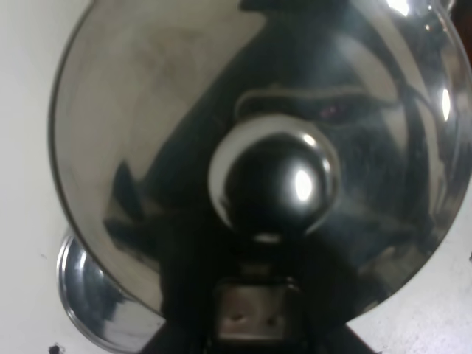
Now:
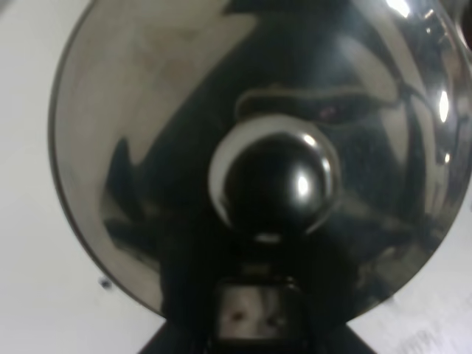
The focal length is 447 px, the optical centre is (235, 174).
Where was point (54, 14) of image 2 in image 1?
out of view
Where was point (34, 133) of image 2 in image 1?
out of view
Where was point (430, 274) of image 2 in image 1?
[424, 334]
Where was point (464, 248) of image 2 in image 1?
[462, 303]
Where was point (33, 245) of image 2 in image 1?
out of view
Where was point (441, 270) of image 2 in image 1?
[437, 329]
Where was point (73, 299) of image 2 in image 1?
out of view
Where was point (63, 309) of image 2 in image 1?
out of view
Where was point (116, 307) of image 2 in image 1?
out of view
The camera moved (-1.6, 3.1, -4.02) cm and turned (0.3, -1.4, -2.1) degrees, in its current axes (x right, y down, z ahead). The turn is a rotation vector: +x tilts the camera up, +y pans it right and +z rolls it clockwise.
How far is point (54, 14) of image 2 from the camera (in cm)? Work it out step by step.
Same point in image 1: out of view, so can't triangulate
Depth by eye: about 34.1 cm
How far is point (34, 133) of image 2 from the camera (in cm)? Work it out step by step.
Same point in image 1: out of view, so can't triangulate
Depth by eye: about 35.1 cm
